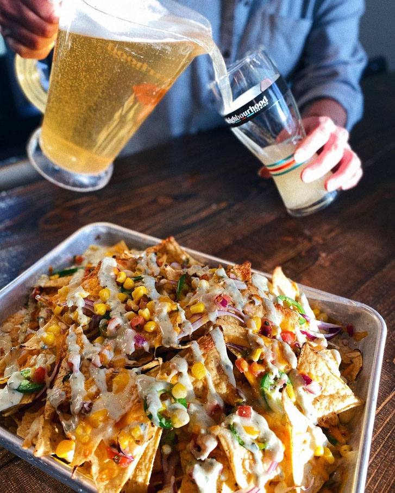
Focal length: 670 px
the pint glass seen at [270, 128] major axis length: 0.15m
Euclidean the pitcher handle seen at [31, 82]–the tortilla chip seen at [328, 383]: 0.43m
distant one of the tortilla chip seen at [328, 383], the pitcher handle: The pitcher handle
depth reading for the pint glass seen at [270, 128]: 0.60m
